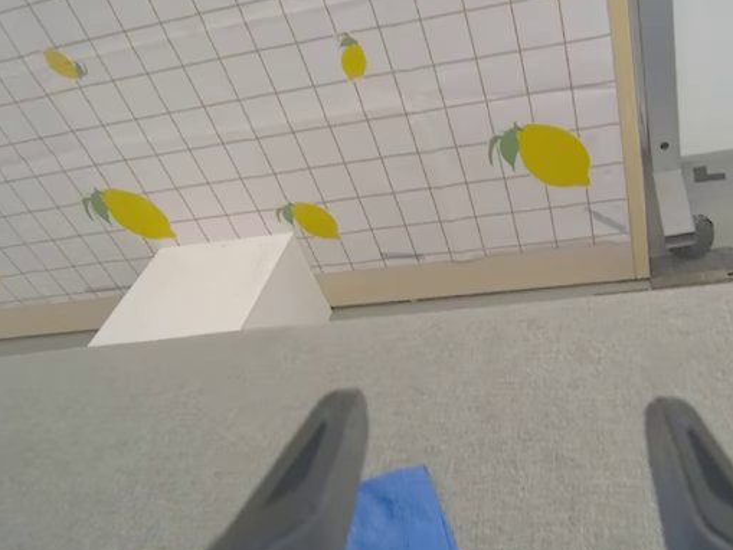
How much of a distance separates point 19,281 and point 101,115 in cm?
40.6

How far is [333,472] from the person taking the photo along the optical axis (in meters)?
0.09

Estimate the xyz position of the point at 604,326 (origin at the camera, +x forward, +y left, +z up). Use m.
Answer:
(0.382, -0.133, -0.028)

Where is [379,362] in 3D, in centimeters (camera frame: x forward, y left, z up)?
(41.3, -0.8, -5.1)

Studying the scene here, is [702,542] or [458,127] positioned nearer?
[702,542]

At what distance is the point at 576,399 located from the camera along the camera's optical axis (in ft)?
1.10

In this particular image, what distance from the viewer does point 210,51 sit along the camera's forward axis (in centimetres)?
90.2

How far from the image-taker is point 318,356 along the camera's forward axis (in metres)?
0.44

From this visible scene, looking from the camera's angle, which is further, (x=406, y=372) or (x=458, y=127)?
(x=458, y=127)

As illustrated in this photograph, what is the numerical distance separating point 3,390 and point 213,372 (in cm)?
16.4

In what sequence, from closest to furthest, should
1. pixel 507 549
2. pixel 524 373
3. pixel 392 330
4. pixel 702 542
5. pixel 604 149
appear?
pixel 702 542 → pixel 507 549 → pixel 524 373 → pixel 392 330 → pixel 604 149

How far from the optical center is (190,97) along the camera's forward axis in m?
0.95

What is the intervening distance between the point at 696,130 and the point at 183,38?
26.89 inches

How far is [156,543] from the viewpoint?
344 millimetres

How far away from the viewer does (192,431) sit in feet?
1.34

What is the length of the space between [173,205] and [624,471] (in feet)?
2.89

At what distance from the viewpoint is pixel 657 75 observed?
90.8 cm
